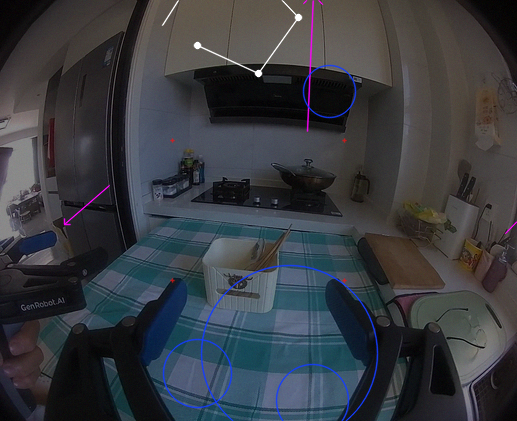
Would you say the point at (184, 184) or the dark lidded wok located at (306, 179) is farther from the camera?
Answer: point at (184, 184)
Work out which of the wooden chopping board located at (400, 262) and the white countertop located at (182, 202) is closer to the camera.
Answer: wooden chopping board
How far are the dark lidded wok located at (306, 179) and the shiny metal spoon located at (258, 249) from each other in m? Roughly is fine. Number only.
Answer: 0.58
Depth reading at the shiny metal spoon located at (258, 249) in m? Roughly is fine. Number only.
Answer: 0.47
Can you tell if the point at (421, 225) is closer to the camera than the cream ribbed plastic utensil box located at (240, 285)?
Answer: nope
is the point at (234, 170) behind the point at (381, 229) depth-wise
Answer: yep
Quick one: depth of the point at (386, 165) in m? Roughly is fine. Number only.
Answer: 0.86
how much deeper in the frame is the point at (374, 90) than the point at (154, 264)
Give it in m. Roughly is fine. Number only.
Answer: 0.23
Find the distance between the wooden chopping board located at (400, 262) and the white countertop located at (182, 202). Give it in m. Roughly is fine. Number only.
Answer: 0.98
